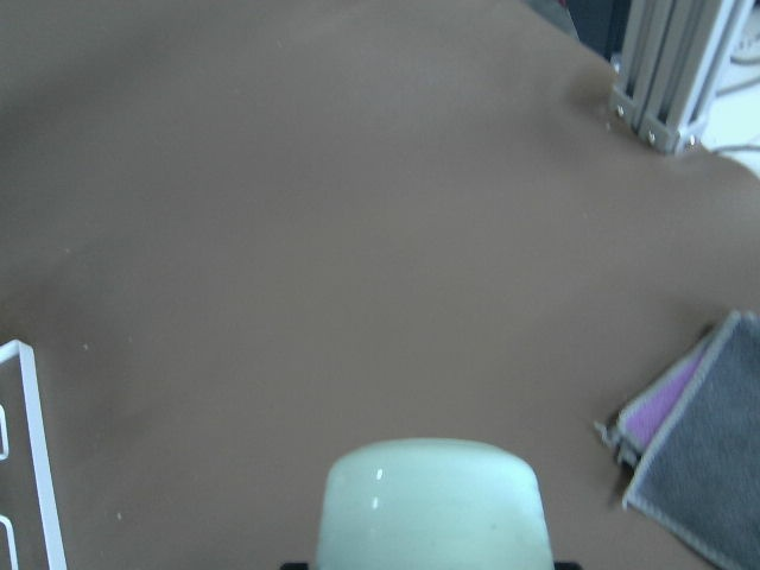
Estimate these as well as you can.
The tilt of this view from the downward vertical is 30°.
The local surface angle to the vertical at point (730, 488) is 88°.
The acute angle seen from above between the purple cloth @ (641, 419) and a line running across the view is 49°.
